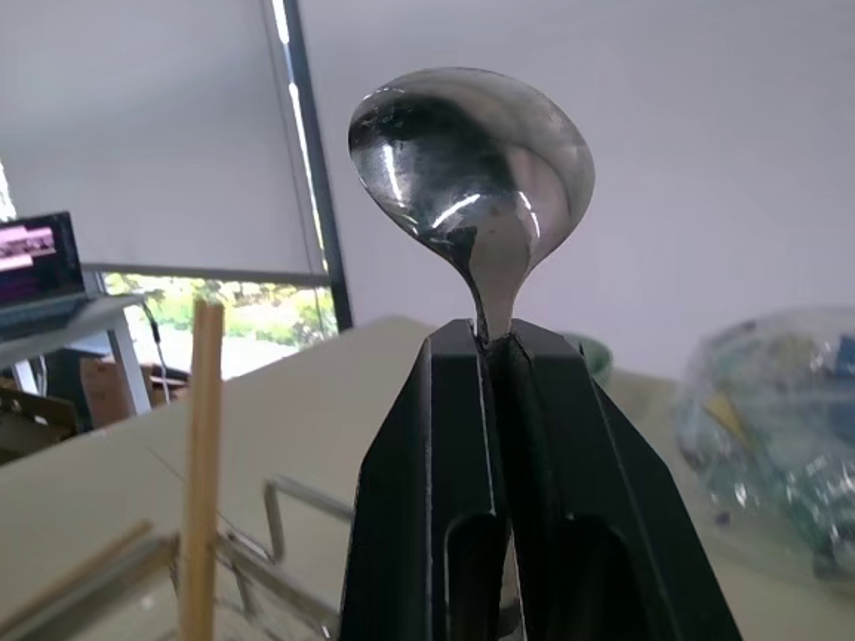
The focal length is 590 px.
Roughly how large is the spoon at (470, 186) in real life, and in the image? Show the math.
Physical span ≈ 3.7 cm
Opposite edges: (410, 235), (563, 113)
Span in the image = √((563 - 410)² + (235 - 113)²) = 196 px
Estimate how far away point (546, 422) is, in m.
0.067
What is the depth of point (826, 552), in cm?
30.9
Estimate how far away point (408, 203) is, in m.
0.106
